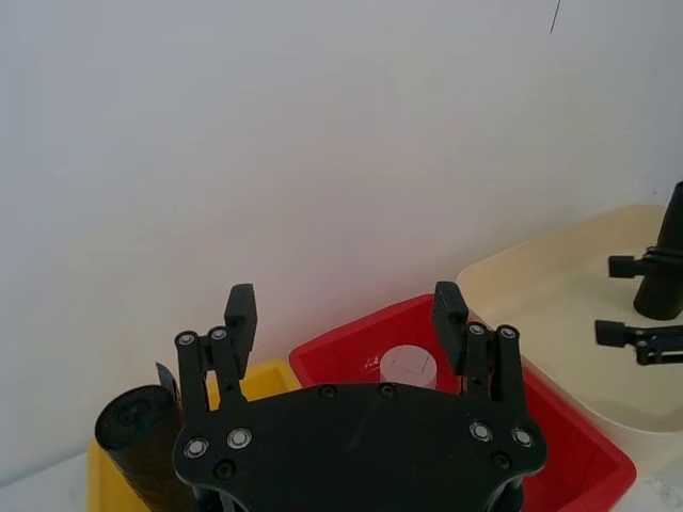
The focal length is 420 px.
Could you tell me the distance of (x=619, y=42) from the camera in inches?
18.68

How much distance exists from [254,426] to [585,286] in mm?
580

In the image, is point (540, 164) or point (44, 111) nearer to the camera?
point (44, 111)

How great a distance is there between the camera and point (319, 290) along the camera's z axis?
1.525ft

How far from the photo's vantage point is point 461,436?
104mm

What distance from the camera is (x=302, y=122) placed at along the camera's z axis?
1.195 feet

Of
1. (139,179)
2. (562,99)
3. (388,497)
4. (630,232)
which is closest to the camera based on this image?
(388,497)

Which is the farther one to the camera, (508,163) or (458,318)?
(508,163)

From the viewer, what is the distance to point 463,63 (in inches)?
15.78

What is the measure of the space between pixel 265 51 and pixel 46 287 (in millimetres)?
263

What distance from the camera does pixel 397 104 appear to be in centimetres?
39.4

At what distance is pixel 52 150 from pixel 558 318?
0.561 m

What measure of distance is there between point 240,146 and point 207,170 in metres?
0.034

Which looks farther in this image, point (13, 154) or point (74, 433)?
point (74, 433)

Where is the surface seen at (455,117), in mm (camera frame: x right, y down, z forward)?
(114, -135, 429)

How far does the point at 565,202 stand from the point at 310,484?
1.919ft

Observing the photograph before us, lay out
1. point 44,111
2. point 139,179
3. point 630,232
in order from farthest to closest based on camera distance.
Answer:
point 630,232 > point 139,179 > point 44,111

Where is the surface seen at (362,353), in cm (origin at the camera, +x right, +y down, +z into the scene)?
(2.1, 11.5, 46.4)

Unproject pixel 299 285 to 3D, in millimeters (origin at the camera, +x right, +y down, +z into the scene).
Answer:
(-47, 38, 449)

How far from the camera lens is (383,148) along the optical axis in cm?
41.1

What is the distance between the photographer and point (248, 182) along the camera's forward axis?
372 mm

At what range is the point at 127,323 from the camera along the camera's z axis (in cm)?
38.9

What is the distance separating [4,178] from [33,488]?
1.031 feet
